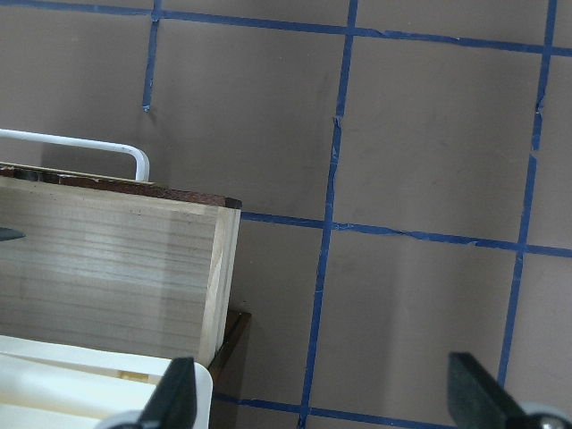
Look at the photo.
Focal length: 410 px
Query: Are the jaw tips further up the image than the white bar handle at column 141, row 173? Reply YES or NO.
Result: NO.
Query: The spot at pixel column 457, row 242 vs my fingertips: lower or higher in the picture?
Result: Higher.
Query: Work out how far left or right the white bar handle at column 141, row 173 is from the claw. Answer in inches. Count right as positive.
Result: -5.7
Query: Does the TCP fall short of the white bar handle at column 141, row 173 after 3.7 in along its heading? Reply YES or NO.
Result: YES.
